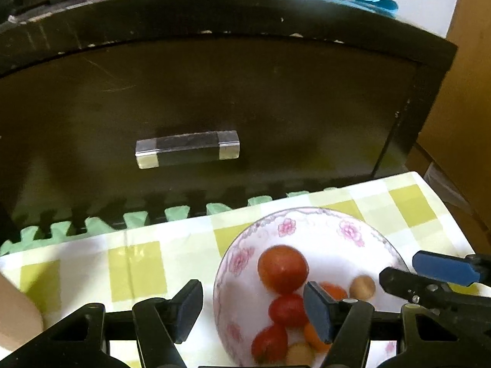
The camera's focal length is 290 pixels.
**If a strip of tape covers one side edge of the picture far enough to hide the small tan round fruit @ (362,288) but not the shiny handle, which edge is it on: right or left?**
Right

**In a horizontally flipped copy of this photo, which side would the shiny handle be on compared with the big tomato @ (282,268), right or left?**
Right

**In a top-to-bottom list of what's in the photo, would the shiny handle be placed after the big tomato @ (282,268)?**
No

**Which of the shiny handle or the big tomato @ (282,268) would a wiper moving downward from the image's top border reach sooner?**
The shiny handle

